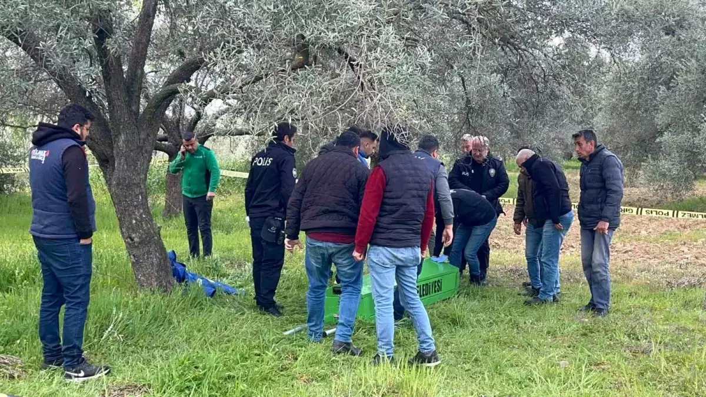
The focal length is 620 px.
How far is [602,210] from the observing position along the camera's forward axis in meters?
5.90

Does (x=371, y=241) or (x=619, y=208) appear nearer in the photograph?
(x=371, y=241)

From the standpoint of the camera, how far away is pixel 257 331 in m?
5.06

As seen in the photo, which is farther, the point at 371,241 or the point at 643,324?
the point at 643,324

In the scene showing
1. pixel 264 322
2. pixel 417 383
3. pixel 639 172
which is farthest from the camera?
pixel 639 172

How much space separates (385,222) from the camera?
176 inches

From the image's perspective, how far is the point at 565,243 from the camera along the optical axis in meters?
12.1

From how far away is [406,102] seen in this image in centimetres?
407

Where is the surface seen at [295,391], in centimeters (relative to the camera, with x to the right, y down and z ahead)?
(-36, 121, 386)

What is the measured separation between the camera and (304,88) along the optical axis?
4094mm

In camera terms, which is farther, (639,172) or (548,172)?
(639,172)

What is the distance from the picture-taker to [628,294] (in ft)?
23.1

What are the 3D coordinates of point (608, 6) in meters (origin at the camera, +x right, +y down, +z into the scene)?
(2.30, -1.74, 5.58)

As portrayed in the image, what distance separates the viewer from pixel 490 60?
623cm

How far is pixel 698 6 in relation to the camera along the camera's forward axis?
725 centimetres

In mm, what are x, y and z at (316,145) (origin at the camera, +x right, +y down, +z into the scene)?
(-394, -577, 6727)

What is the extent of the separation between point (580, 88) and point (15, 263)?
251 inches

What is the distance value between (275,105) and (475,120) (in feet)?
13.7

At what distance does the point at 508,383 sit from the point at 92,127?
426cm

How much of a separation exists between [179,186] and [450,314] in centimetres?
818

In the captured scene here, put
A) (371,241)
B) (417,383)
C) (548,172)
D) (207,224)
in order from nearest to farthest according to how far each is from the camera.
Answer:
1. (417,383)
2. (371,241)
3. (548,172)
4. (207,224)

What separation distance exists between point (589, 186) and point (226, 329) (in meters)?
3.68

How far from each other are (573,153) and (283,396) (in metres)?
25.3
